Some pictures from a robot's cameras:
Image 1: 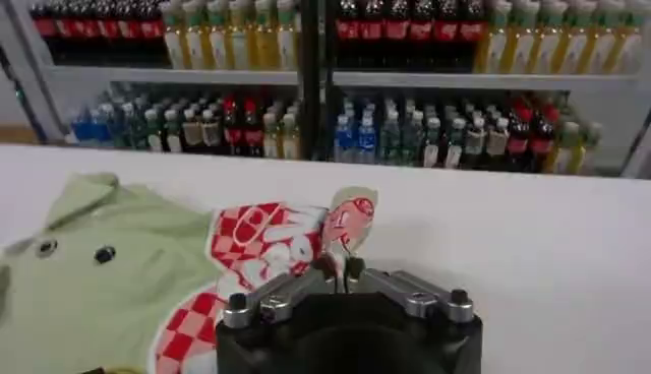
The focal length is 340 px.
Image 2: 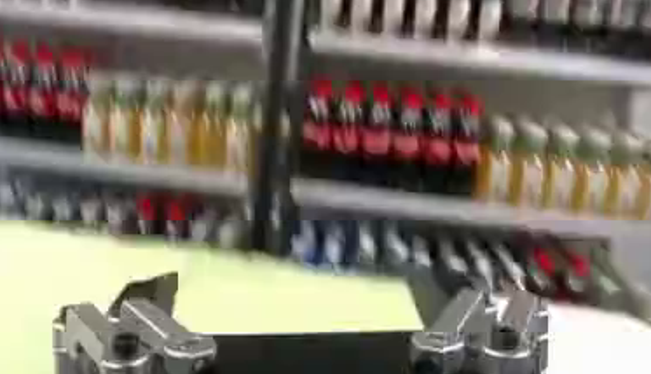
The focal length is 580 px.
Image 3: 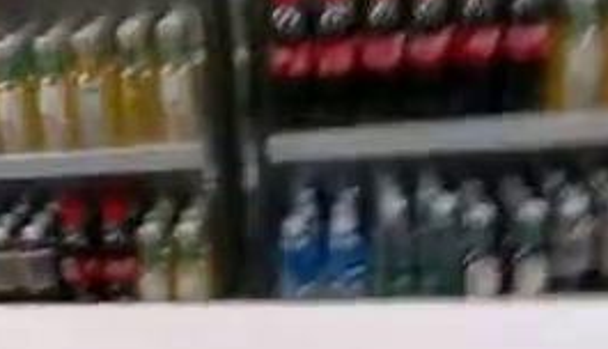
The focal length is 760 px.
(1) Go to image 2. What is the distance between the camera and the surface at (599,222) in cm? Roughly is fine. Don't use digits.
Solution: One hundred twenty-four centimetres.
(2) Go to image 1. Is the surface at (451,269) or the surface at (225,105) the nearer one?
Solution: The surface at (451,269).
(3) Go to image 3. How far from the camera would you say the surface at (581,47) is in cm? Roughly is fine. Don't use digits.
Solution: One hundred twenty-two centimetres.
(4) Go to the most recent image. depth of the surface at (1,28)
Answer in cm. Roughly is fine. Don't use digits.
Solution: One hundred thirty-seven centimetres.
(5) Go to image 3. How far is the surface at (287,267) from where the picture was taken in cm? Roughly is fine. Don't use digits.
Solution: One hundred twenty-nine centimetres.
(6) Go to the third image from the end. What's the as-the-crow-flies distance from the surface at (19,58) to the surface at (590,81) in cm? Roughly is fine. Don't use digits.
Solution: Two hundred fifty-two centimetres.
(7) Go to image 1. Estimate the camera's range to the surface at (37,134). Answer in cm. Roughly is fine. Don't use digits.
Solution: One hundred sixteen centimetres.
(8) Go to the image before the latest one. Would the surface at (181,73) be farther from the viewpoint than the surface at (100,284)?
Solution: Yes.
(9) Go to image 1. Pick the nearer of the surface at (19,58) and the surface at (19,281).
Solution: The surface at (19,281).
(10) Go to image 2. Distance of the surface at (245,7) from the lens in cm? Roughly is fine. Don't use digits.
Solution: One hundred twenty-one centimetres.
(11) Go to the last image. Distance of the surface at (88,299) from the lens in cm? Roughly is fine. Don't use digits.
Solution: One hundred thirty-four centimetres.
